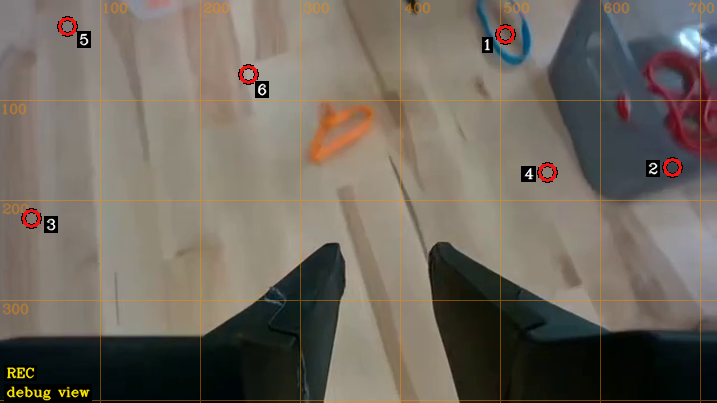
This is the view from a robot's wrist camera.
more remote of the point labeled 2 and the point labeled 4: point labeled 4
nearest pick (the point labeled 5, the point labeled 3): point labeled 3
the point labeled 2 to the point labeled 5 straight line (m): 0.47
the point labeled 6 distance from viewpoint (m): 0.30
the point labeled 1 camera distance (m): 0.29
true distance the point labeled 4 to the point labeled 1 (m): 0.12
